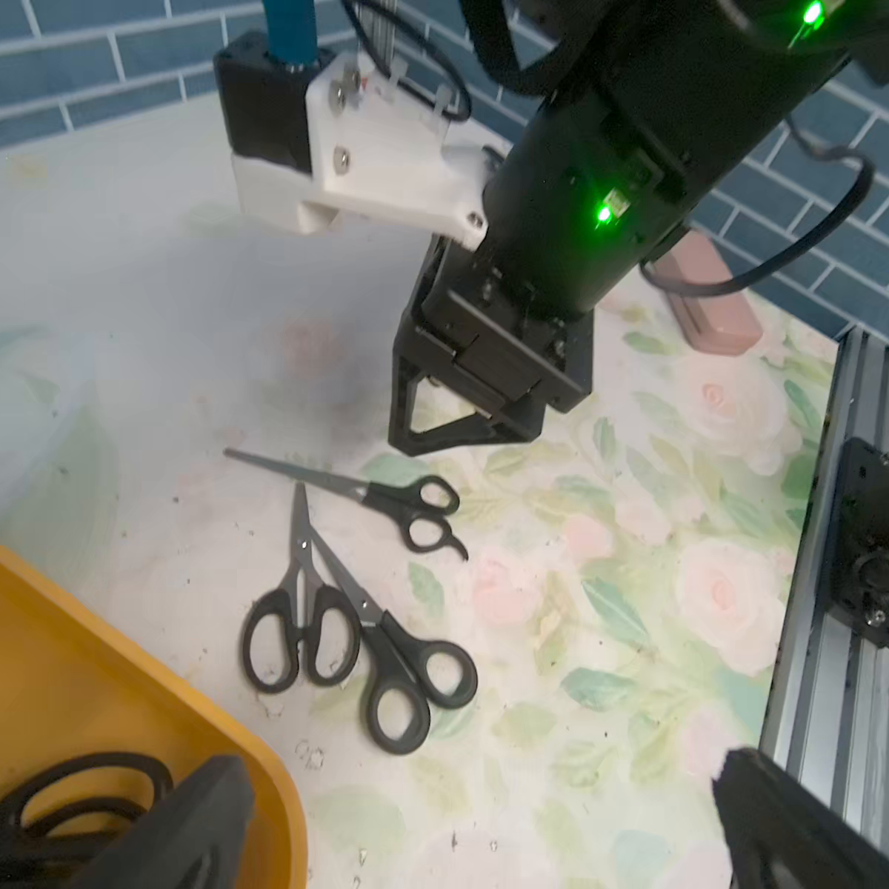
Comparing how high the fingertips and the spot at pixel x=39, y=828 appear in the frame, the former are higher.
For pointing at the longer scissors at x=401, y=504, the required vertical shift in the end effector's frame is down.
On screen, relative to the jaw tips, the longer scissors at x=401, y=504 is higher.
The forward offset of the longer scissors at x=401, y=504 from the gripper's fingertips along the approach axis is 219 millimeters.
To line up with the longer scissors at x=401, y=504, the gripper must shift left.
